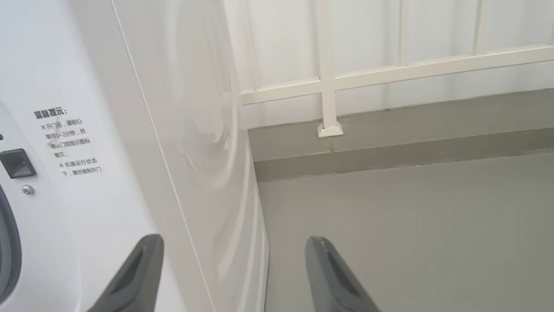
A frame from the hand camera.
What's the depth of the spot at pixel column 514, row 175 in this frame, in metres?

0.896 metres

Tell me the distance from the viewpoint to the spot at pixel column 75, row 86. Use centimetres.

19.8 centimetres

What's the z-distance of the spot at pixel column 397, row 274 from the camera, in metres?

0.687 metres

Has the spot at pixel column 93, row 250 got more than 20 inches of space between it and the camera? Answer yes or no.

No

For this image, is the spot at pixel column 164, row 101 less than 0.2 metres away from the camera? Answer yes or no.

No

